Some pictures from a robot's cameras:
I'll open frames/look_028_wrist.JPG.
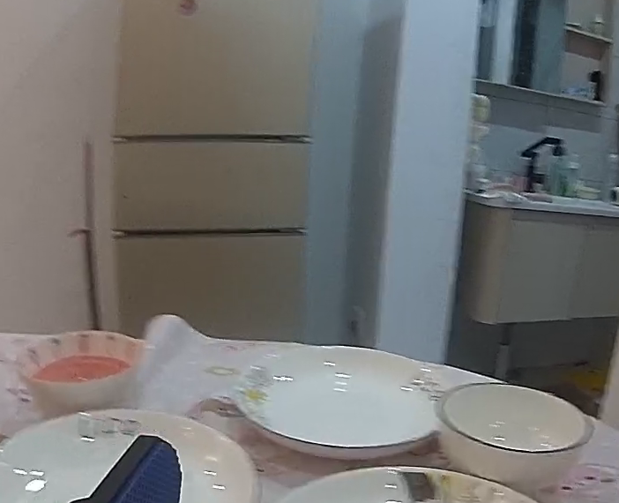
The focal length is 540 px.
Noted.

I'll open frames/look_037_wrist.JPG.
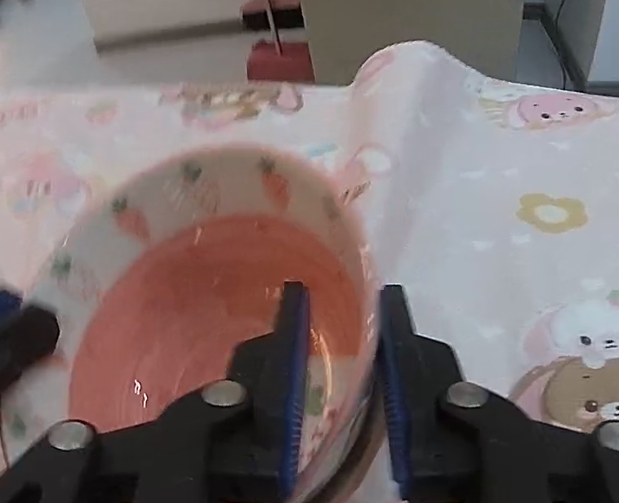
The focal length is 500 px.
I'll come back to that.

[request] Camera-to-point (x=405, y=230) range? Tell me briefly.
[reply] It's roughly 0.7 feet from the lens.
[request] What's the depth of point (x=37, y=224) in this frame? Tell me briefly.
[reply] 0.8 feet from the camera.
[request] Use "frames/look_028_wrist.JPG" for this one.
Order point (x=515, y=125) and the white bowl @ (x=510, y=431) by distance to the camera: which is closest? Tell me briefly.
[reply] The closer one is the white bowl @ (x=510, y=431).
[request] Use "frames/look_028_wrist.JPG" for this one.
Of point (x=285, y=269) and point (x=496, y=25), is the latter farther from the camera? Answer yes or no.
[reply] Yes.
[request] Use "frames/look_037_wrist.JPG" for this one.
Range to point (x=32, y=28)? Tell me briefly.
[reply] Approximately 6.8 feet.
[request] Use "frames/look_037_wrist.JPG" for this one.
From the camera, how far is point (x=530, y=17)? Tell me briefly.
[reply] Point (x=530, y=17) sits about 4.8 feet away.
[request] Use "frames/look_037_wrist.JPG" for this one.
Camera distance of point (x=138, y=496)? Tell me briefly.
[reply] About 0.2 feet from the camera.
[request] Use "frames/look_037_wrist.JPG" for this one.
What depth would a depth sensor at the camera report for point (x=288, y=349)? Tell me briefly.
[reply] It's about 0.3 feet away.
